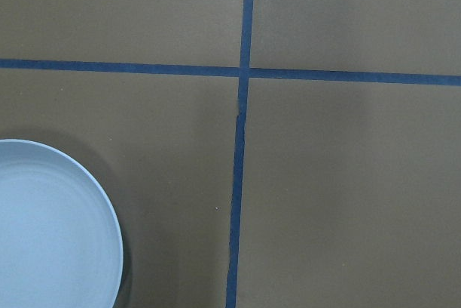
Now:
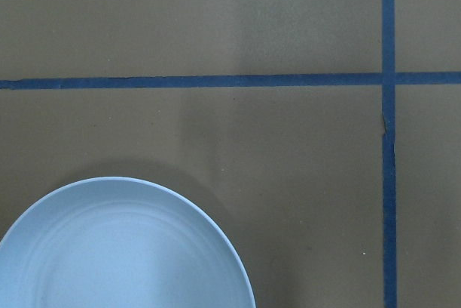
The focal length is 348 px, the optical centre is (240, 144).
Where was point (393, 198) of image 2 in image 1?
[241, 165]
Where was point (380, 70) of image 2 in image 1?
[237, 65]
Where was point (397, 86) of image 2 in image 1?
[250, 79]
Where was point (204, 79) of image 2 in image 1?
[99, 65]
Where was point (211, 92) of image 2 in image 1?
[104, 75]
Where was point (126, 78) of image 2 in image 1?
[35, 61]
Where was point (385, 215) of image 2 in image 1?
[234, 179]
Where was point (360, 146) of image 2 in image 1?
[219, 124]
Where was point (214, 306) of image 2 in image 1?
[96, 246]
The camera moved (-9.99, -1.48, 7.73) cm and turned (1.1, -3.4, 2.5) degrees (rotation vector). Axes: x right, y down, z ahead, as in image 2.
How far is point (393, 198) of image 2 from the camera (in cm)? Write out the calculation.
Match in image 1: (241, 165)
Lens distortion: small
With the camera's turn undone = (241, 165) rotated by (-1.1, 3.4, -2.5) degrees = (263, 171)
Parallax in x = 263 - 393 = -130 px
Pixels from centre = 263 - 240 = 23 px
Depth = (focal length · move right - pixels from centre · move ahead) / parallax = (348 · (-9.99) - 23 · 7.73) / (-130) = (-3476.52 - 177.79) / (-130) = -3654.31 / (-130) = 28.1 cm
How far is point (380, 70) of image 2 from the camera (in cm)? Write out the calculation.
Match in image 1: (237, 65)
Lens distortion: small
With the camera's turn undone = (237, 65) rotated by (-1.1, 3.4, -2.5) degrees = (254, 72)
Parallax in x = 254 - 380 = -126 px
Pixels from centre = 254 - 240 = 14 px
Depth = (focal length · move right - pixels from centre · move ahead) / parallax = (348 · (-9.99) - 14 · 7.73) / (-126) = (-3476.52 - 108.22) / (-126) = -3584.74 / (-126) = 28.5 cm
